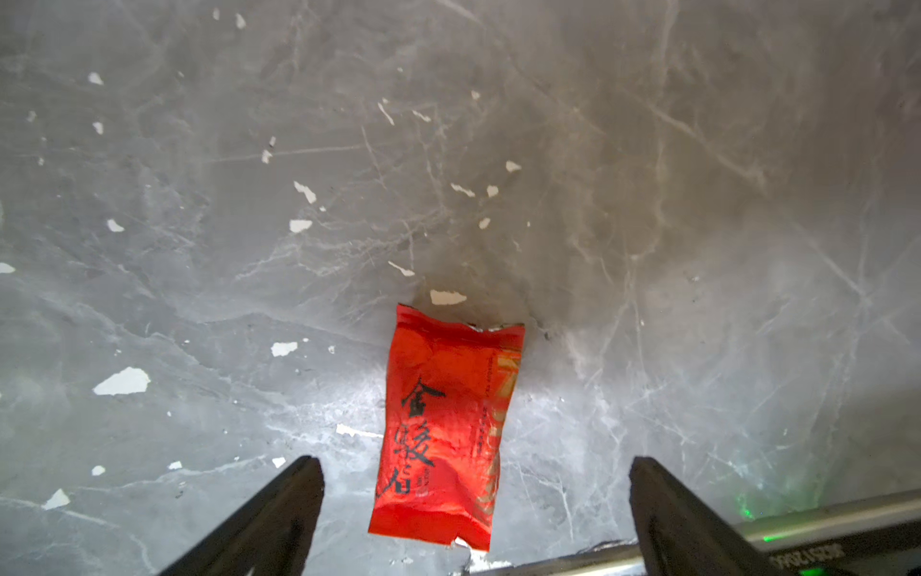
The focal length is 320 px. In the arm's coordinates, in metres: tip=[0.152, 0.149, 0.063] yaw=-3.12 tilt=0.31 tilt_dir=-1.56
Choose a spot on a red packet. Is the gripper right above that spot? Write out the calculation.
Red packet: at (452, 368)
Going straight down, the gripper lands at: (471, 407)
Gap right in the picture: about -0.008 m
Gap up in the picture: about 0.013 m
Picture right, in the arm's axes = (cos(yaw), sin(yaw)) = (cos(-3.12), sin(-3.12)) = (-1.000, -0.022)
Picture up, in the arm's axes = (-sin(yaw), cos(yaw)) = (0.022, -1.000)
Move = gap right * picture right + gap up * picture up = -0.008 * (-1.000, -0.022) + 0.013 * (0.022, -1.000) = (0.008, -0.013) m
Goal = tip + move = (0.152, 0.149) + (0.008, -0.013) = (0.160, 0.136) m
Length of the move = sqrt(0.008^2 + (-0.013)^2) = 0.015 m
Lined up (within 0.02 m)? 0.015 < 0.02, so yes
